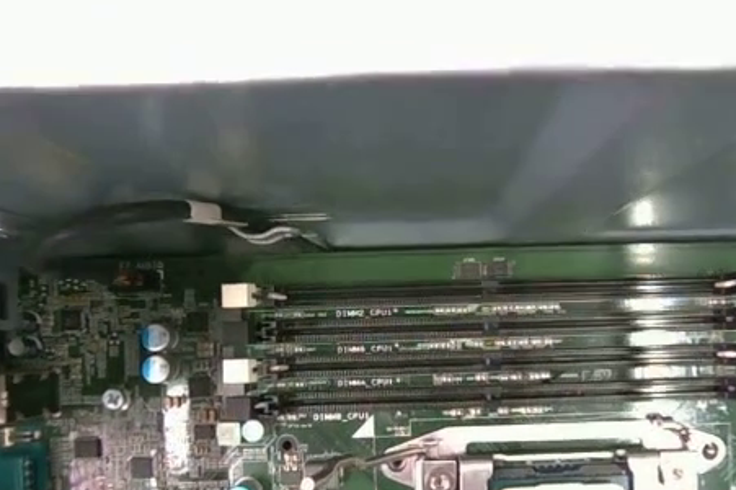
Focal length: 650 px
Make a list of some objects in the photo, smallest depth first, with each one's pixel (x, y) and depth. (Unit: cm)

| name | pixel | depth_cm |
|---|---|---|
| black cable | [235, 221] | 15.6 |
| cylindrical capacitor | [154, 337] | 18.4 |
| cylindrical capacitor | [157, 369] | 18.4 |
| cylindrical capacitor | [252, 430] | 18.5 |
| cylindrical capacitor | [26, 345] | 18.8 |
| cylindrical capacitor | [30, 320] | 19.0 |
| cylindrical capacitor | [115, 399] | 19.1 |

